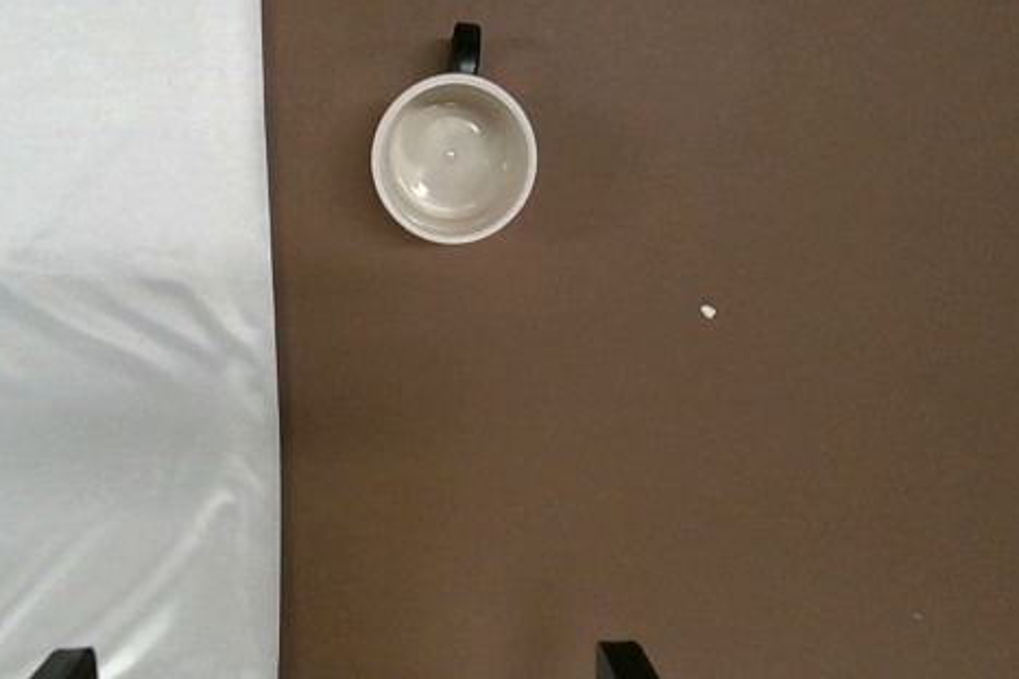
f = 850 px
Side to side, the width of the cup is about 99 millimetres.
